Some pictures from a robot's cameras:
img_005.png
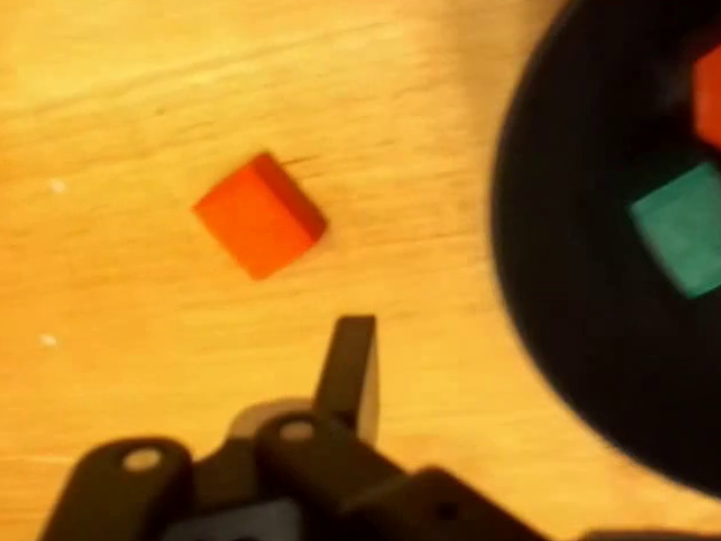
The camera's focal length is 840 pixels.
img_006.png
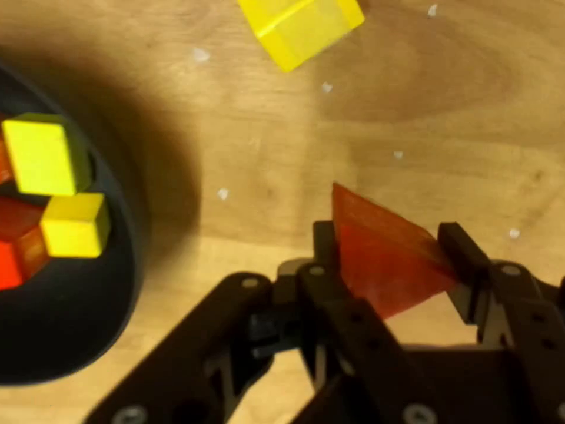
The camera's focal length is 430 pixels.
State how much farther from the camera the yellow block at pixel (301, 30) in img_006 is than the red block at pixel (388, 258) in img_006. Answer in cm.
3.8 cm
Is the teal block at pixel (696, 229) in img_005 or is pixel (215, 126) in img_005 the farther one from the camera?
pixel (215, 126) in img_005
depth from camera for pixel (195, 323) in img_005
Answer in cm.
33.1 cm
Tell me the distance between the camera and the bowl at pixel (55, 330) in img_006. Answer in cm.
24.6 cm
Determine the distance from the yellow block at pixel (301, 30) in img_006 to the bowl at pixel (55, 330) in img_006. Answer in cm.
20.3 cm
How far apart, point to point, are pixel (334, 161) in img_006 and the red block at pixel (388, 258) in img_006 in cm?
10.3 cm
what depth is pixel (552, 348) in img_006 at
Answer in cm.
8.2 cm
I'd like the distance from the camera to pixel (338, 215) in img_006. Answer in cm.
15.0 cm
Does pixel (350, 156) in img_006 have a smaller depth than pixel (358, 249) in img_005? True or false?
true
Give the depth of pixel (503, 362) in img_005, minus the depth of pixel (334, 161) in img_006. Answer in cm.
6.5 cm
